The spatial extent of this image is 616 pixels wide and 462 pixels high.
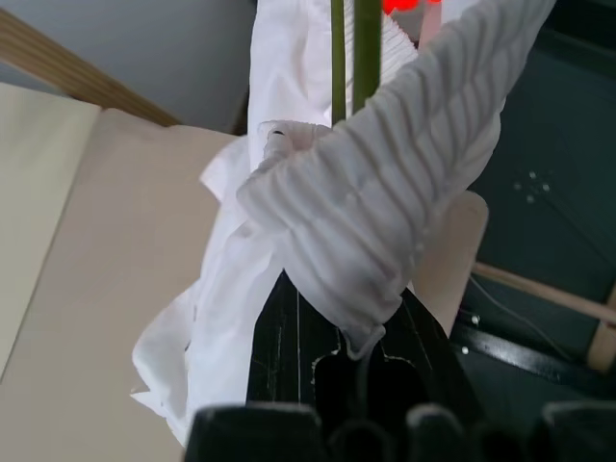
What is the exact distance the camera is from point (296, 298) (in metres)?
0.066

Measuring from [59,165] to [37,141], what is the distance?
66 mm

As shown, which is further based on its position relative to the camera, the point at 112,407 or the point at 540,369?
the point at 540,369

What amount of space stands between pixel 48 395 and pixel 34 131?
0.336 meters

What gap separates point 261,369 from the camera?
0.190 feet

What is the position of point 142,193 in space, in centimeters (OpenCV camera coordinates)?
(-17.0, -3.6, 40.3)

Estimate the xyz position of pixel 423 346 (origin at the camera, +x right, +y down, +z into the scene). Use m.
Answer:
(0.019, 0.019, 0.061)

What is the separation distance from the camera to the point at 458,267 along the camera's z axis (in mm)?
268

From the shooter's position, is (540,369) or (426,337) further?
(540,369)

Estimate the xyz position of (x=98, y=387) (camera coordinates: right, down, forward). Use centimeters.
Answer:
(-20.1, 15.7, 37.0)

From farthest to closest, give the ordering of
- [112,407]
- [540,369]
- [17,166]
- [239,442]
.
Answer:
[540,369], [17,166], [112,407], [239,442]

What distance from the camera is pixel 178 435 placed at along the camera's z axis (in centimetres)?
27.3

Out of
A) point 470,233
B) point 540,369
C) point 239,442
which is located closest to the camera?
point 239,442

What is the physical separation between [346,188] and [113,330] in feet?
1.266

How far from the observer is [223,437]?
0.147ft

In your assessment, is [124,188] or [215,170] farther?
[124,188]

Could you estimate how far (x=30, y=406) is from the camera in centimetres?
39.8

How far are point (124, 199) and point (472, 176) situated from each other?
40.2cm

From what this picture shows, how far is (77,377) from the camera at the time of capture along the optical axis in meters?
0.383

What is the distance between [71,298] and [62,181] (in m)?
0.148

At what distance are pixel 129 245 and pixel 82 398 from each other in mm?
158

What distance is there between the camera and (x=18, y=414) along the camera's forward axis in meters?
0.402

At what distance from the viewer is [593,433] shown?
0.046m
